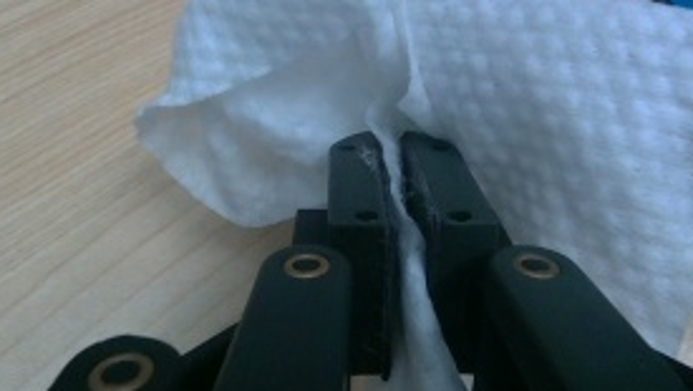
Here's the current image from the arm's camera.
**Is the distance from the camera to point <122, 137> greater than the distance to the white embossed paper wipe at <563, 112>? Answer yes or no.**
yes

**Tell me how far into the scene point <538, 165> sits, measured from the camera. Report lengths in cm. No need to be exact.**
It's roughly 8cm from the lens.

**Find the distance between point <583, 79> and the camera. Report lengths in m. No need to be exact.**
The camera is 0.08m from point <583, 79>.

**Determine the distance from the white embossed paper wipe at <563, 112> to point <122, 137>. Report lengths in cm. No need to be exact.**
~11cm

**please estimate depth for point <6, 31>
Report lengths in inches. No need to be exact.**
Looks like 6in.

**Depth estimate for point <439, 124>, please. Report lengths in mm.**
Close to 92mm.

